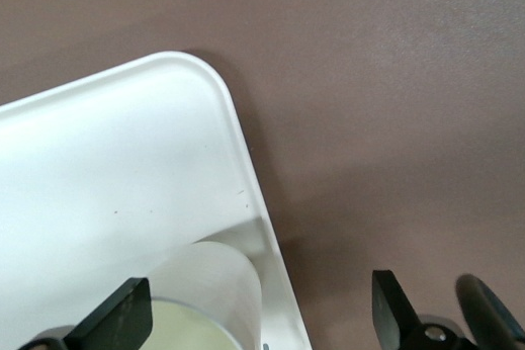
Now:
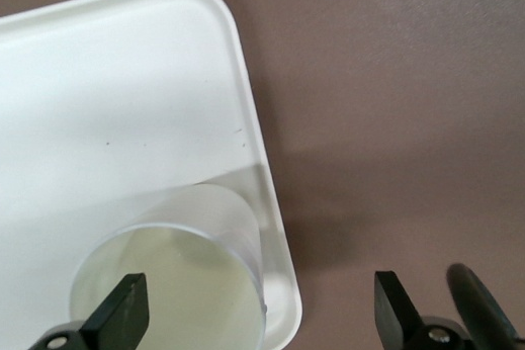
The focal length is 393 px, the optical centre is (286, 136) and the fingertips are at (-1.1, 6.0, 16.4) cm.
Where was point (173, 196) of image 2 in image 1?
[176, 255]
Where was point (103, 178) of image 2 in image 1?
[113, 244]
